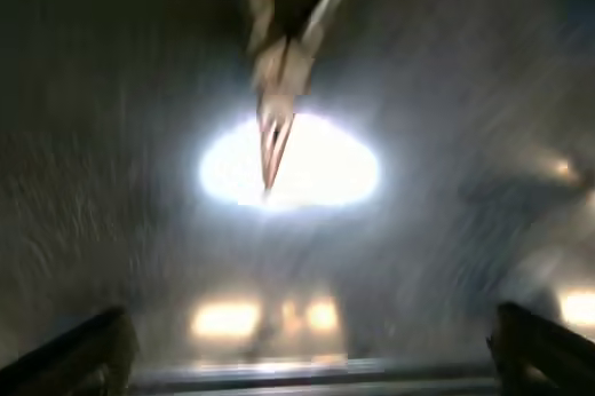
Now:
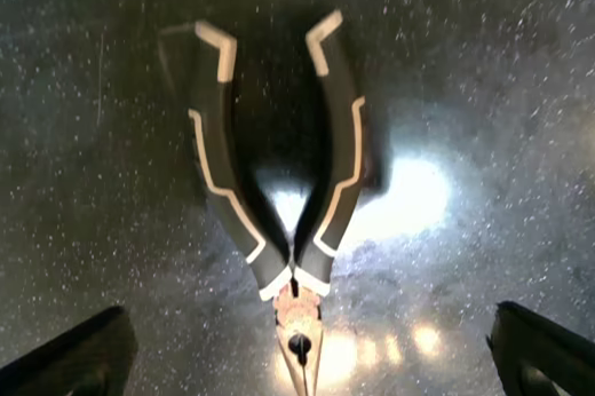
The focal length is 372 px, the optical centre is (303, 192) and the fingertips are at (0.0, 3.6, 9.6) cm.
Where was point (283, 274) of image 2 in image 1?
[276, 45]
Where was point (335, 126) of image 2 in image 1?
out of view
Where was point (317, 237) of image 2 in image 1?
[316, 19]
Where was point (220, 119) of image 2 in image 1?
out of view
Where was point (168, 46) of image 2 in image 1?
out of view
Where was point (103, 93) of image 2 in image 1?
out of view
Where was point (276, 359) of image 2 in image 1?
[249, 131]
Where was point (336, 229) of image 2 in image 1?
[331, 16]
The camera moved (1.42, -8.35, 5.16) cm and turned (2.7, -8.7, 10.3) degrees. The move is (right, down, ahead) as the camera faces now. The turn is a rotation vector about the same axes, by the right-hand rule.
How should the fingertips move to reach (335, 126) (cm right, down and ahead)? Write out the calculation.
Same point in image 1: out of view, so can't triangulate
Depth by eye: about 11.7 cm
Right of the camera = (x - centre x) * depth / focal length = (335 - 303) * 11.7 / 372 = 1.0 cm
Down from the camera = (y - centre y) * depth / focal length = (126 - 192) * 11.7 / 372 = -2.1 cm
From the fingertips = (right, down, depth) - fingertips = (1.0, -2.1, 11.7) - (0.0, 3.6, 9.6) = (1.0, -5.7, 2.1) cm
Would closing now pinch that exact spot? no
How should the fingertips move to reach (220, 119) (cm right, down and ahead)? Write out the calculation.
Same point in image 1: out of view, so can't triangulate
Depth by eye: about 11.5 cm
Right of the camera = (x - centre x) * depth / focal length = (220 - 303) * 11.5 / 372 = -2.6 cm
Down from the camera = (y - centre y) * depth / focal length = (119 - 192) * 11.5 / 372 = -2.3 cm
From the fingertips = (right, down, depth) - fingertips = (-2.6, -2.3, 11.5) - (0.0, 3.6, 9.6) = (-2.6, -5.9, 1.9) cm
Would closing now pinch that exact spot? no
